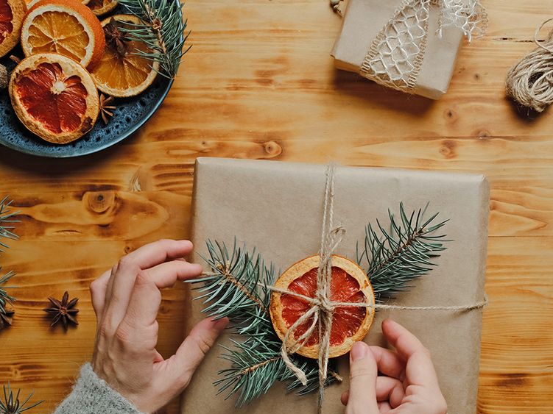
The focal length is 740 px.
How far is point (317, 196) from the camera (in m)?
0.638
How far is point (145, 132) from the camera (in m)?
0.723
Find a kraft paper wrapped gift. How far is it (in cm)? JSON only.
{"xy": [295, 234], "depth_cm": 63.8}
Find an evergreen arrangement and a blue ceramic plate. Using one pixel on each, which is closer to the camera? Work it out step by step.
Evergreen arrangement: at (252, 298), depth ≈ 61.1 cm
Blue ceramic plate: at (32, 144), depth ≈ 69.0 cm
Comparison: 61.1 < 69.0
Closer to the camera: evergreen arrangement
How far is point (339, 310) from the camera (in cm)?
60.8
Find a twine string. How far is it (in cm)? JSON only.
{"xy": [328, 304], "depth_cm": 58.9}
